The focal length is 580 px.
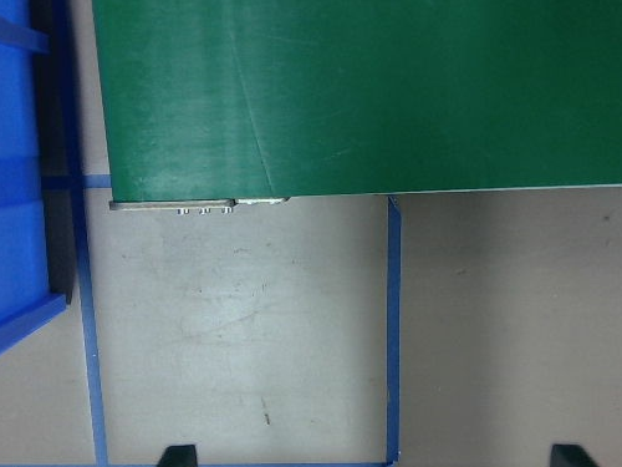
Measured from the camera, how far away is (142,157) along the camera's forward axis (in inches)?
14.37

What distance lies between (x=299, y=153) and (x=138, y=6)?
12.8 centimetres

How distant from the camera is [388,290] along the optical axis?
444 millimetres

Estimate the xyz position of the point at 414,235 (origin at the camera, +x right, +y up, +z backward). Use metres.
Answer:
(0.079, -0.002, -0.436)

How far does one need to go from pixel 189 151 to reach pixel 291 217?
104 millimetres

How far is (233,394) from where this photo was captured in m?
0.465

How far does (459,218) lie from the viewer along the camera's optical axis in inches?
17.01

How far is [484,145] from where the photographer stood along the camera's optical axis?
1.158 ft

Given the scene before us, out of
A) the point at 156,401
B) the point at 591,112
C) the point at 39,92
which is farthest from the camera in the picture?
the point at 156,401

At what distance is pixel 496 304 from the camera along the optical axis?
1.451 ft

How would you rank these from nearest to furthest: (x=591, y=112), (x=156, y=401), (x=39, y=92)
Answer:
(x=591, y=112), (x=39, y=92), (x=156, y=401)

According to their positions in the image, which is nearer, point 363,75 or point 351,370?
point 363,75

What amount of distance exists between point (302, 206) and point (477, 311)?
15.8 cm

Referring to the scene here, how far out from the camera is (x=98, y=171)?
0.439m

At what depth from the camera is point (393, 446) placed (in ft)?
1.527

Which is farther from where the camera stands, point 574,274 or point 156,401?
point 156,401

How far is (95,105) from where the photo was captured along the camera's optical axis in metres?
0.431

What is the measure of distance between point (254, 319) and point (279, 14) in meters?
0.225

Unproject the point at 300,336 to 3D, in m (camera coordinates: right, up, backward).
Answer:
(-0.008, -0.082, -0.454)

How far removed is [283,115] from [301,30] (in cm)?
5.1

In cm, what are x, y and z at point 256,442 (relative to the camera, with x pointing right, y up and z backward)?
(-4.4, -17.1, -47.1)

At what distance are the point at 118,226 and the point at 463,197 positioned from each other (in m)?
0.262

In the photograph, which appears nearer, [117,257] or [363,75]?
[363,75]
